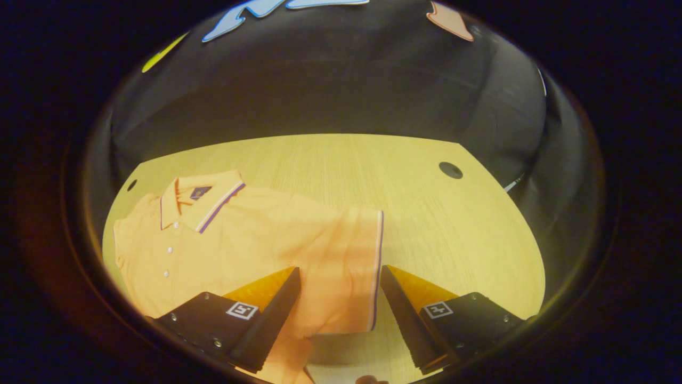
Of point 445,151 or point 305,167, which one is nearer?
point 305,167

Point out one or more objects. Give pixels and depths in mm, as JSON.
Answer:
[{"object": "wooden table", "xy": [425, 224], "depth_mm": 175}, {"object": "orange polo shirt", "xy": [250, 239], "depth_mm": 156}]

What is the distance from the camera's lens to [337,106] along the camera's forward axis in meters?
0.300

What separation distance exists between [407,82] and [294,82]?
0.719 ft

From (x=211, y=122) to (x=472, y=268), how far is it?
1.790 ft

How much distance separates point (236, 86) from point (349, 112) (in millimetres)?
248

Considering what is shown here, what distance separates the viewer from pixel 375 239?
0.159m

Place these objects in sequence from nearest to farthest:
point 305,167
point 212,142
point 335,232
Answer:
point 335,232
point 305,167
point 212,142

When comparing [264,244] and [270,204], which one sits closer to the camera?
[264,244]

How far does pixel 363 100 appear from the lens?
0.289 m

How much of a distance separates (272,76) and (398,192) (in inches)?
12.67

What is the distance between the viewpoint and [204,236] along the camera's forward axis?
14.6cm

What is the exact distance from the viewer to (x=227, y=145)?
1.054 ft

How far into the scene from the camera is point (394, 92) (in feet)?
0.889

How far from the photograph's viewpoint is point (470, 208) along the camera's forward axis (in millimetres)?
192

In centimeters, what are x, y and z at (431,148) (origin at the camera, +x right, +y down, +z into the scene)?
(20.0, -12.3, 33.1)

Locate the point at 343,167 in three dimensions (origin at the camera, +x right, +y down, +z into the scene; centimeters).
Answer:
(0.3, -5.1, 25.8)

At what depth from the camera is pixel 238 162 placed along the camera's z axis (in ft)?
0.872
